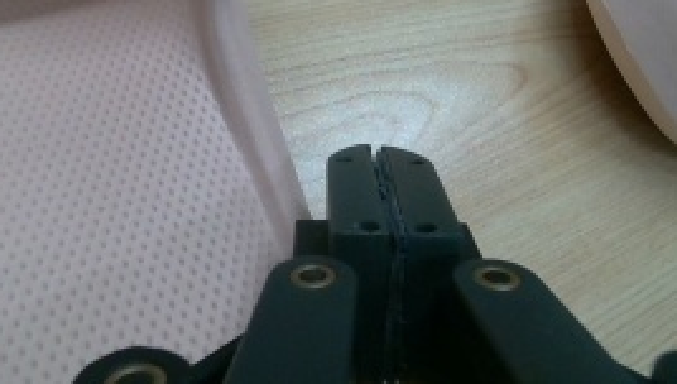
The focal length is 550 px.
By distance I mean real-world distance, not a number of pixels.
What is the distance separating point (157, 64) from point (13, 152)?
0.143 ft

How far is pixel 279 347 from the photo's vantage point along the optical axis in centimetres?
6.4

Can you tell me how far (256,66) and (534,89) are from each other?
0.279 feet

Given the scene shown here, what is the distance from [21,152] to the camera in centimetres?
10.0

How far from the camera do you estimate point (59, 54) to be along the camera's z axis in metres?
0.13

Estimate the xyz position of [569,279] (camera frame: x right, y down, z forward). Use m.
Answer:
(0.061, 0.023, 0.144)

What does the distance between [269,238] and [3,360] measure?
0.05 m

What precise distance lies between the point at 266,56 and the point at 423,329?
0.09 metres

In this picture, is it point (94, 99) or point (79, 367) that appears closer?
point (79, 367)

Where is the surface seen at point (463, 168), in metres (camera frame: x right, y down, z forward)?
(0.034, -0.006, 0.148)

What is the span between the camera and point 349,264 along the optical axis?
8.4 cm

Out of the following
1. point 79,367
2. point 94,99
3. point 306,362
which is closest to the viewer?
point 306,362

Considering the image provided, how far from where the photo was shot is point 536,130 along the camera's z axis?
162mm

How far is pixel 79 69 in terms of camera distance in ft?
0.42

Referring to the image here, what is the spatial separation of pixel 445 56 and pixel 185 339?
0.360 ft

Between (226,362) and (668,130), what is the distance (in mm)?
146

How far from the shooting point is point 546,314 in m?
0.07

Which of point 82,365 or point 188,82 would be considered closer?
point 82,365

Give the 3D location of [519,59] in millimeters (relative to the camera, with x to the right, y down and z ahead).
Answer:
(56, -41, 171)

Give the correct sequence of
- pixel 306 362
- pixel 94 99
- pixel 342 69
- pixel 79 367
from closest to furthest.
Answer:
pixel 306 362, pixel 79 367, pixel 94 99, pixel 342 69

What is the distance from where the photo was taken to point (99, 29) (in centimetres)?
13.3

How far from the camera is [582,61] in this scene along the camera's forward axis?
0.18 m

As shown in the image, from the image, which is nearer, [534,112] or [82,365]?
[82,365]
